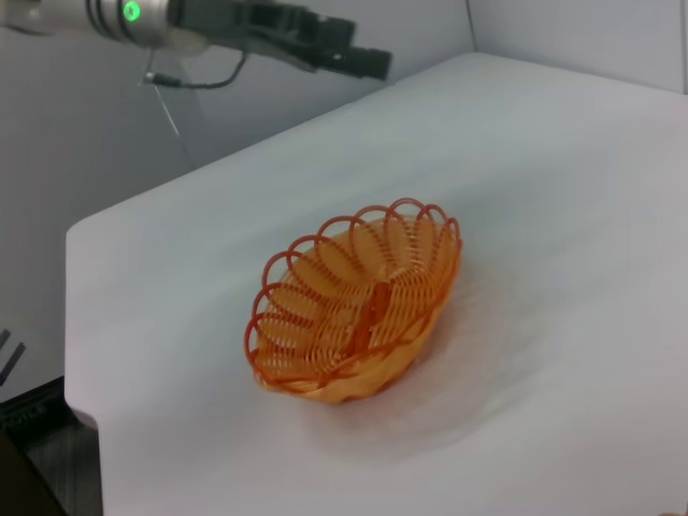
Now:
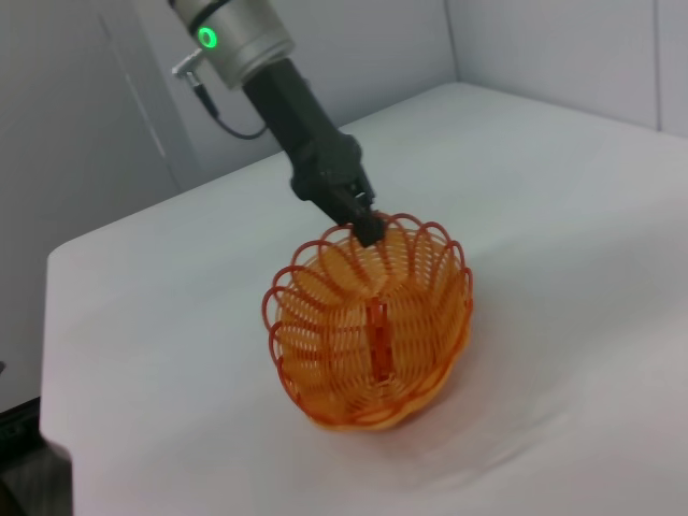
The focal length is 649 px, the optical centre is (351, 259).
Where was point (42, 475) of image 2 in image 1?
[64, 454]
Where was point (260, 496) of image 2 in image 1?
[283, 457]
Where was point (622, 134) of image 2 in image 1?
[644, 99]
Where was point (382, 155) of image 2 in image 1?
[398, 126]
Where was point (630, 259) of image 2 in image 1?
[654, 221]
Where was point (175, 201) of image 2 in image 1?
[191, 177]
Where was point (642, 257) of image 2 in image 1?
[667, 218]
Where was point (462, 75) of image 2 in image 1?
[479, 47]
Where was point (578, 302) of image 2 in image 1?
[602, 264]
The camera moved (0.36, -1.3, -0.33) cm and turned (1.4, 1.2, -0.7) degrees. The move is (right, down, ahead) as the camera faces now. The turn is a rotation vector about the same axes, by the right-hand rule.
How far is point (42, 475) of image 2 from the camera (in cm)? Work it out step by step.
Match in image 1: (64, 454)
Lens distortion: small
Without the rotation = (64, 454) rotated by (-1.4, -1.2, 0.7) degrees = (43, 470)
Shift in y = 470 - 475 = -5 px, too small to triangulate
Estimated depth: about 149.4 cm
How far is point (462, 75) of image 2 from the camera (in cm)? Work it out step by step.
Match in image 1: (479, 47)
Lens distortion: small
Without the rotation = (479, 47) rotated by (-1.4, -1.2, 0.7) degrees = (466, 67)
Shift in y = 67 - 75 = -8 px, too small to triangulate
Estimated depth: about 94.8 cm
